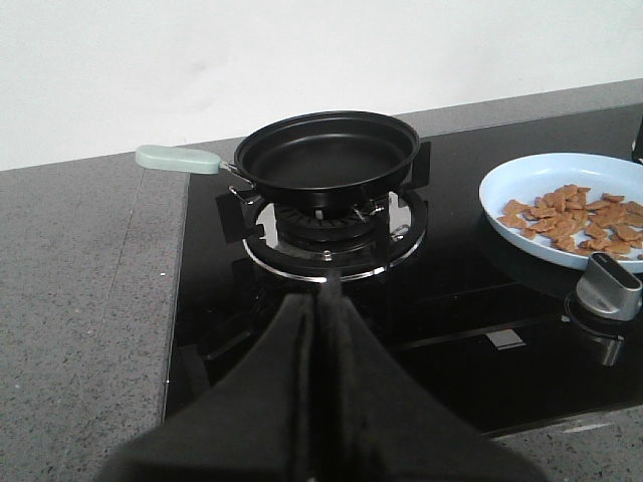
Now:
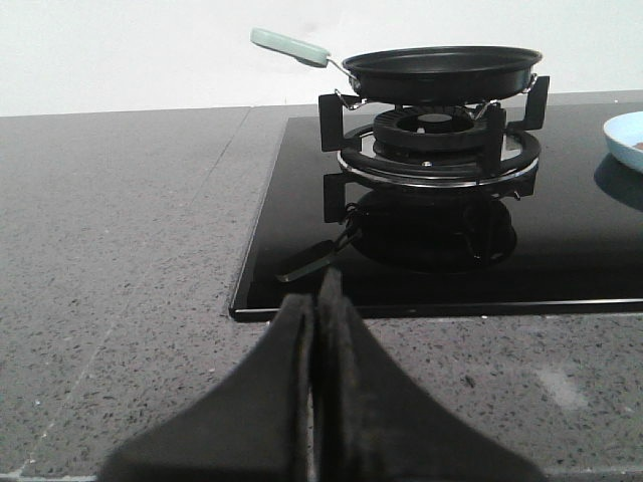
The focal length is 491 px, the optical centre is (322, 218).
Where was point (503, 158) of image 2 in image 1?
[395, 234]
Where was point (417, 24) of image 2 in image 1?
[307, 57]
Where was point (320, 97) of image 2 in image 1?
[218, 200]
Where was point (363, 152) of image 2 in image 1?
[266, 237]
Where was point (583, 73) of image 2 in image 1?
[466, 88]
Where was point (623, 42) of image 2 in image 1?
[500, 56]
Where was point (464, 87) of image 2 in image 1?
[350, 200]
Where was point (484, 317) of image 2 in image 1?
hidden
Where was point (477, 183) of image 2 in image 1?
[372, 272]
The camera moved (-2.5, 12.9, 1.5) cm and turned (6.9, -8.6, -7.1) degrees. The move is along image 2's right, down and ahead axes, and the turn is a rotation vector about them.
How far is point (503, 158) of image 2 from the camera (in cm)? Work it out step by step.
In image 1: (395, 234)
Lens distortion: small
Without the rotation = (395, 234) rotated by (-6.9, 8.6, 7.1) degrees = (468, 309)
Disparity in y = 309 − 158 = 151 px
Pixels from centre = 309 − 218 = 91 px
Depth = (focal length × move down − pixels from centre × move ahead) / disparity = (491 × 12.9 − 91 × 1.5) / 151 = (6333.9 − 136.5) / 151 = 6197.4 / 151 = 41.0 cm
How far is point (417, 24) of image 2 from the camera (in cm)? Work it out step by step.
In image 1: (307, 57)
Lens distortion: small
Without the rotation = (307, 57) rotated by (-6.9, 8.6, 7.1) degrees = (396, 123)
Disparity in y = 123 − 24 = 99 px
Pixels from centre = 123 − 218 = -95 px
Depth = (focal length × move down − pixels from centre × move ahead) / disparity = (491 × 12.9 − (-95) × 1.5) / 99 = (6333.9 − (-142.5)) / 99 = 6476.4 / 99 = 65.4 cm
